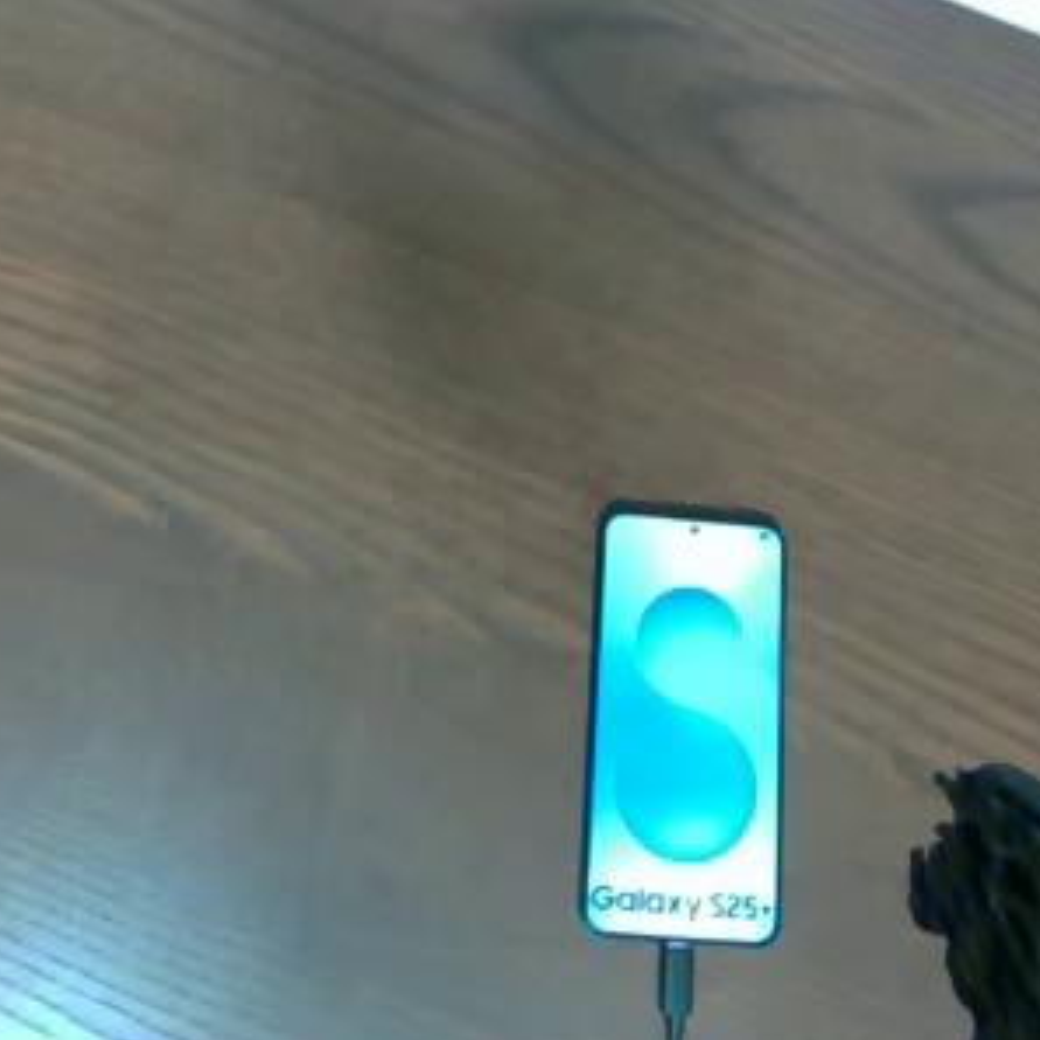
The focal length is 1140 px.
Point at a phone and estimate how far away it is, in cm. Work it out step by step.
Pixel: (691, 565)
Edges: (679, 938), (692, 508)
Apparent size = √((692 - 679)² + (938 - 508)²) = 430 px
True size ≈ 16.1 cm
Depth = focal length · true size / apparent size = 1140 · 16.1 / 430 = 42.7 cm
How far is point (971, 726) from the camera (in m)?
0.453
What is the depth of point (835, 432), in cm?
47.3
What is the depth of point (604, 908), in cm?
41.8
